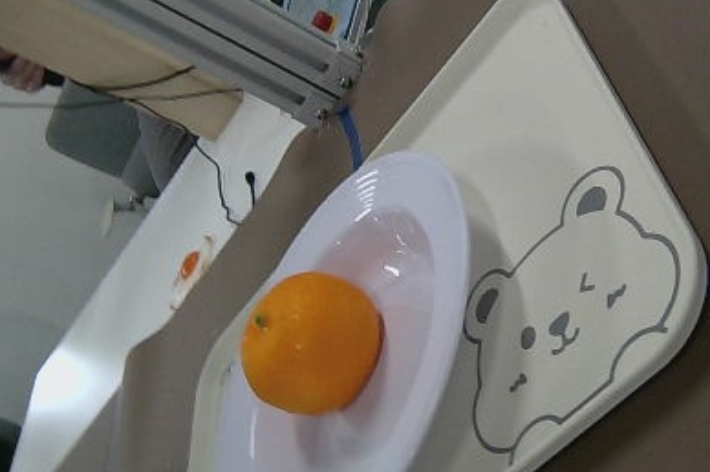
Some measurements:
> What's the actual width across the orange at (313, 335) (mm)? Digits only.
70
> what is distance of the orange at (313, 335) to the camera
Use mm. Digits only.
426
